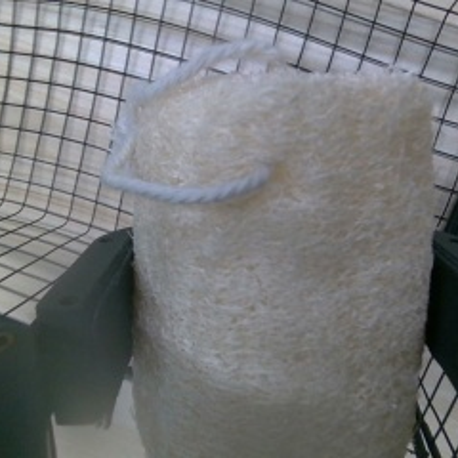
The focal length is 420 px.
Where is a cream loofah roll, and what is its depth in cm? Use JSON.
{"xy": [285, 271], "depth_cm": 6.8}
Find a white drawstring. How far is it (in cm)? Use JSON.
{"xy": [214, 193], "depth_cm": 6.6}
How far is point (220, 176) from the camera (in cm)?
6.6
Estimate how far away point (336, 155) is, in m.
0.064
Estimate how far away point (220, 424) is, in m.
0.075
